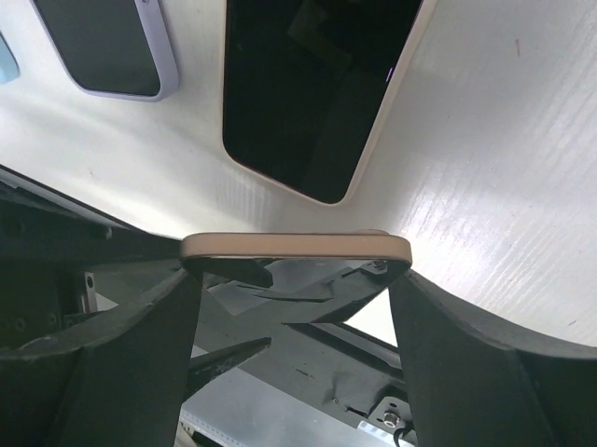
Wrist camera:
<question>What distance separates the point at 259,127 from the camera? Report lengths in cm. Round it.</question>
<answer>18 centimetres</answer>
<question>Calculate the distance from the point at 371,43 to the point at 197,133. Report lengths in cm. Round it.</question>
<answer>11 centimetres</answer>
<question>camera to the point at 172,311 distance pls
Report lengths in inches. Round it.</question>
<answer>4 inches</answer>
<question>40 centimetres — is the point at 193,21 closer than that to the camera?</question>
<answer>yes</answer>
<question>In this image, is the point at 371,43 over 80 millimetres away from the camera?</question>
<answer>yes</answer>
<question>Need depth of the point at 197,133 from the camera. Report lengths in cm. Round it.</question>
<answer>21 centimetres</answer>
